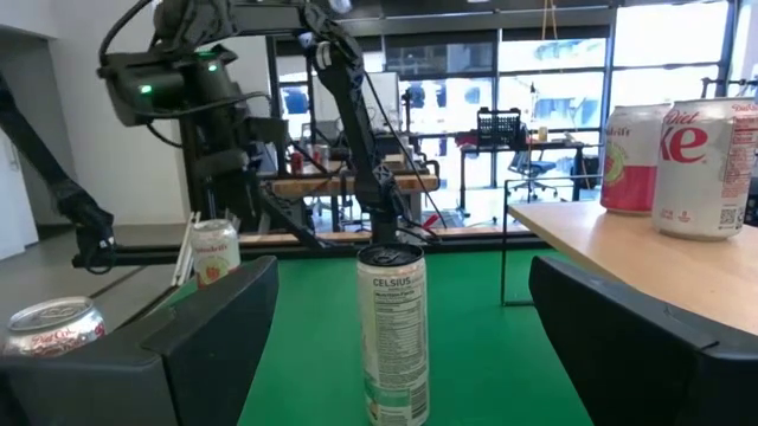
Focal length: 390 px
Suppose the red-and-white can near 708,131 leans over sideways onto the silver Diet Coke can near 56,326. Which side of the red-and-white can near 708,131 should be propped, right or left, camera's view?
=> left
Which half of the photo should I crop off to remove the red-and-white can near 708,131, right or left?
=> right
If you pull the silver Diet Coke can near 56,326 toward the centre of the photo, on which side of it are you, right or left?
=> right
